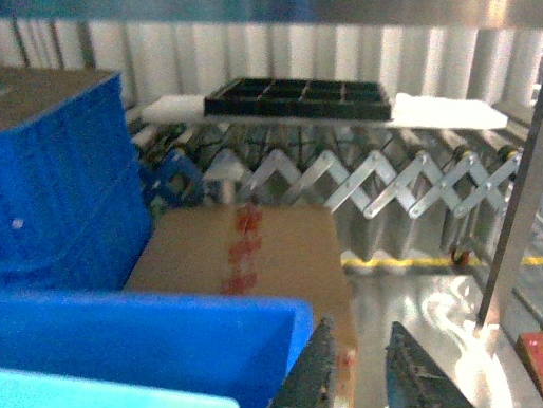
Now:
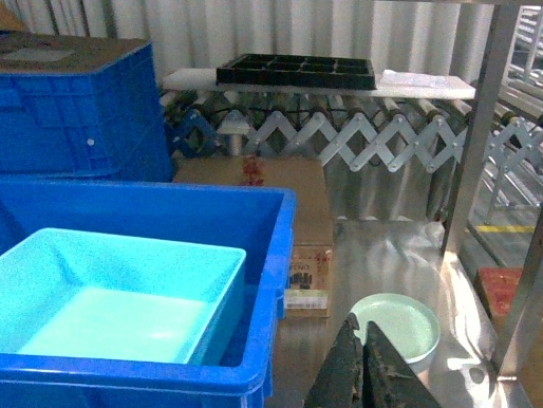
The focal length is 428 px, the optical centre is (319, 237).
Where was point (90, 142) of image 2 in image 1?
[17, 223]
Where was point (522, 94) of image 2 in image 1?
out of view
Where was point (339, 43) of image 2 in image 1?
[344, 61]
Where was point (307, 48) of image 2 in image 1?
[308, 66]
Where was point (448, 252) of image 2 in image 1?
[489, 321]
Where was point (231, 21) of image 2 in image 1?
[222, 40]
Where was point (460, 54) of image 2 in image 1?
[478, 70]
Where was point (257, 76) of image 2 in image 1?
[252, 106]
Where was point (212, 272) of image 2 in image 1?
out of view
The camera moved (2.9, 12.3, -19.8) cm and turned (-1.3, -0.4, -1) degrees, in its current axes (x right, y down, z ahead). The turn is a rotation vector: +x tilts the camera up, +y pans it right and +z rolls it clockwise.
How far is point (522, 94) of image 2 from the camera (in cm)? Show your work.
Same point in image 1: out of view, so can't triangulate
Depth ≈ 142.3 cm
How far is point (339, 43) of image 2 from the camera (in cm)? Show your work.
Same point in image 1: (344, 61)
Lens distortion: small
With the camera's turn undone = (344, 61) rotated by (1.3, 0.4, 1) degrees = (350, 50)
Shift in x = 350 − 339 = 11 px
Pixels from centre = 350 − 319 = 31 px
Depth = (focal length × move right − pixels from centre × move ahead) / shift = (428 × 2.9 − 31 × (-19.8)) / 11 = (1241.2 − (-613.8)) / 11 = 1855 / 11 = 168.6 cm
